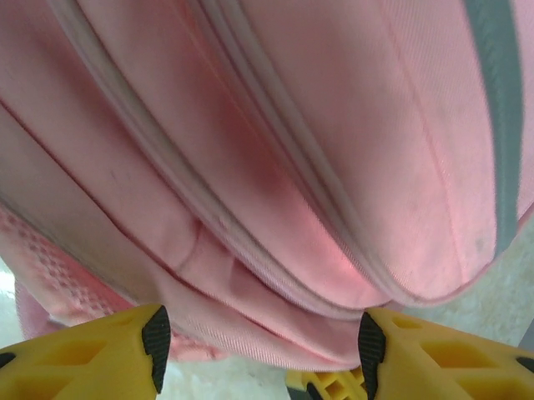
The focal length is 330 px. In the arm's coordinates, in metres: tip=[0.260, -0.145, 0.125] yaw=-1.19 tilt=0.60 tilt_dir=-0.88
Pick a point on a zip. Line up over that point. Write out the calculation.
Zip: pixel (295, 291)
Spot straight below the gripper: (220, 279)
Gap right in the image ≈ 0.029 m
Gap up in the image ≈ -0.011 m
Image right, in the arm's axes = (cos(yaw), sin(yaw)) = (cos(-1.19), sin(-1.19)) = (0.372, -0.928)
Image up, in the arm's axes = (-sin(yaw), cos(yaw)) = (0.928, 0.372)
Move = gap right * image right + gap up * image up = 0.029 * (0.372, -0.928) + (-0.011) * (0.928, 0.372) = (0.001, -0.031) m
Goal = tip + move = (0.260, -0.145) + (0.001, -0.031) = (0.261, -0.176) m
Distance to move = sqrt(0.001^2 + (-0.031)^2) = 0.031 m
Lined up before the move (within 0.02 m)? 0.031 >= 0.02, so no
